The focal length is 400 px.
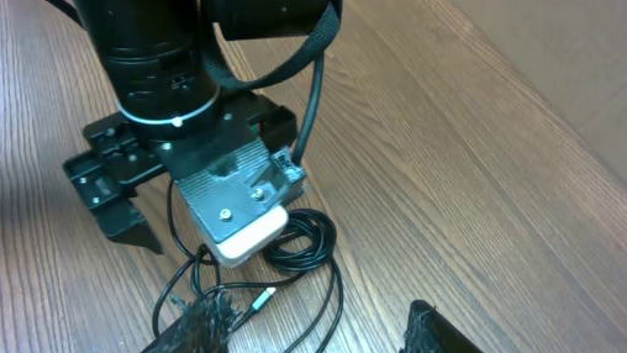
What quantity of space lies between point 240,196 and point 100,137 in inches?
3.94

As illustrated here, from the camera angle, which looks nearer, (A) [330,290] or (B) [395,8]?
(A) [330,290]

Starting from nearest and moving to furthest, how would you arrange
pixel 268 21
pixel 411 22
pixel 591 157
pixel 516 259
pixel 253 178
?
pixel 268 21 → pixel 253 178 → pixel 516 259 → pixel 591 157 → pixel 411 22

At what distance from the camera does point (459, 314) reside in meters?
0.417

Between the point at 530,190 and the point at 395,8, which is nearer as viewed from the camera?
the point at 530,190

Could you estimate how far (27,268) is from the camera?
409 millimetres

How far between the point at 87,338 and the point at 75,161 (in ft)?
0.708

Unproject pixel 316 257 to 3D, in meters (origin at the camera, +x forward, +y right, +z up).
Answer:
(0.410, 0.003, -0.082)

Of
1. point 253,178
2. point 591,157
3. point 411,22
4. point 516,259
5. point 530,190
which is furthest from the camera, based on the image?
point 411,22

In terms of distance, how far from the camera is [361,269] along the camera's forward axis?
1.420 ft

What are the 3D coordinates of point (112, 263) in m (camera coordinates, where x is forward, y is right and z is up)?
(0.417, -0.207, -0.090)

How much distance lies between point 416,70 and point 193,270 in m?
0.414

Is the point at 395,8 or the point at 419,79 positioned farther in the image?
the point at 395,8

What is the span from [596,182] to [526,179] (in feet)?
0.322

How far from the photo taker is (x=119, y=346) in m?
0.379

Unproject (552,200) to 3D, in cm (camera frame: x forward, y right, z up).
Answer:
(49.5, 30.1, -3.0)

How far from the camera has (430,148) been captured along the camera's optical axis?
0.521m

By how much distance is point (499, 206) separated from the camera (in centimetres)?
48.5

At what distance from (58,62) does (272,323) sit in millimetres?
454

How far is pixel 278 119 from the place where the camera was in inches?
10.81

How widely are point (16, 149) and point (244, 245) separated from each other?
0.415 m

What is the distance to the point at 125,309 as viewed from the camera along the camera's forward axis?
39.6cm

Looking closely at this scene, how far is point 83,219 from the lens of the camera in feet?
1.437
